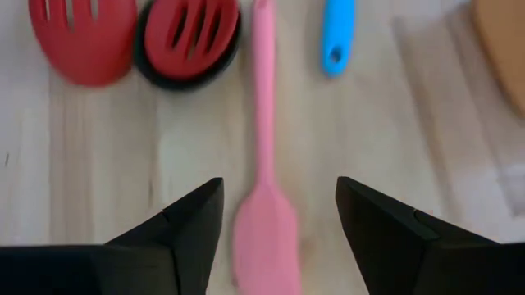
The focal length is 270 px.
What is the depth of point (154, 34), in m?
0.184
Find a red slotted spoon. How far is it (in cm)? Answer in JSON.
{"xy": [188, 33], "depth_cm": 18.3}
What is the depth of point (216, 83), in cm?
19.7
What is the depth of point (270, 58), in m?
0.186
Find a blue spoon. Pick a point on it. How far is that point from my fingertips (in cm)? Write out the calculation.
Where the fingertips would meet: at (287, 193), depth ~ 10.9 cm
Blue spoon: at (335, 37), depth ~ 18.1 cm
Ahead = object depth - fingertip depth = 18.1 - 10.9 = 7.2 cm
Right of the fingertips ~ 4.1 cm
Down from the fingertips ~ -9.4 cm
Total distance = sqrt(ahead**2 + right**2 + down**2) = sqrt(7.2**2 + 4.1**2 + (-9.4)**2) = 12.5 cm
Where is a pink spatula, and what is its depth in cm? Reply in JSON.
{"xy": [264, 171], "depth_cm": 16.8}
